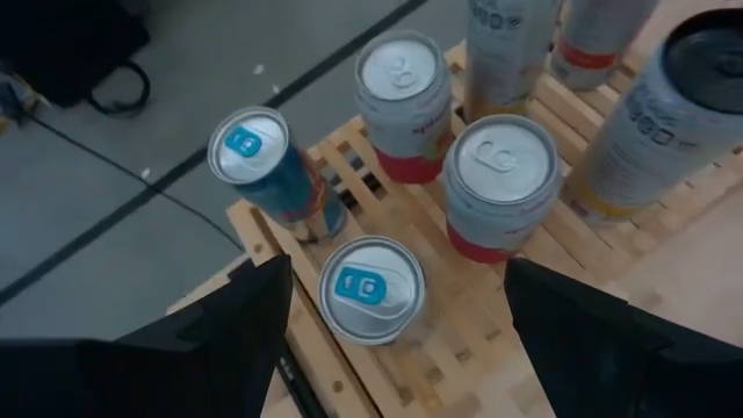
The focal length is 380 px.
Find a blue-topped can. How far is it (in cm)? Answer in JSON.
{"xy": [257, 160], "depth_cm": 22.1}
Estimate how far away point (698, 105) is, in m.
0.16
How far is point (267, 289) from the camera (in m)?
0.08
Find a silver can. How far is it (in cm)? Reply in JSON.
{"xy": [373, 280], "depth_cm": 18.2}
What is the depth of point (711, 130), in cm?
16.1
